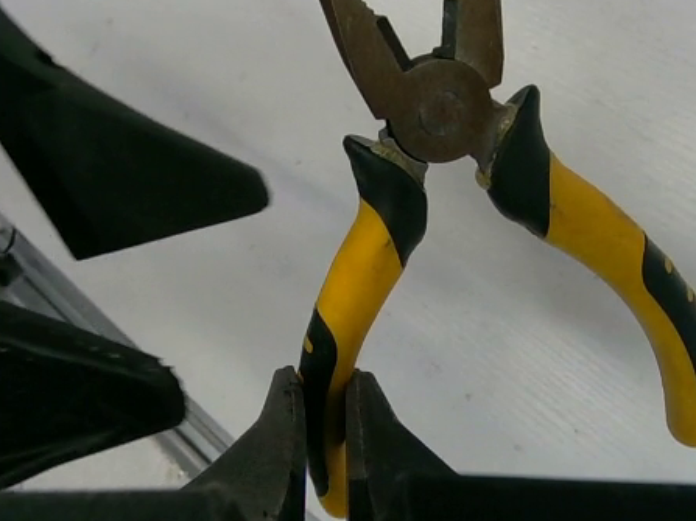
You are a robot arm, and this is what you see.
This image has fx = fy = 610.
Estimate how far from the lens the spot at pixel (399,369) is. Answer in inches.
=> 12.1
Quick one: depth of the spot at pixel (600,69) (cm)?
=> 25.9
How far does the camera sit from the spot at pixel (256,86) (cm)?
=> 34.1
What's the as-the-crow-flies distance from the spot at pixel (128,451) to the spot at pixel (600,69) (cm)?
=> 35.2
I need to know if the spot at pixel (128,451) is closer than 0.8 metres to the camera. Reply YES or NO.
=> YES.
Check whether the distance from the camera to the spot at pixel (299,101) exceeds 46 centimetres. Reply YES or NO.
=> NO.
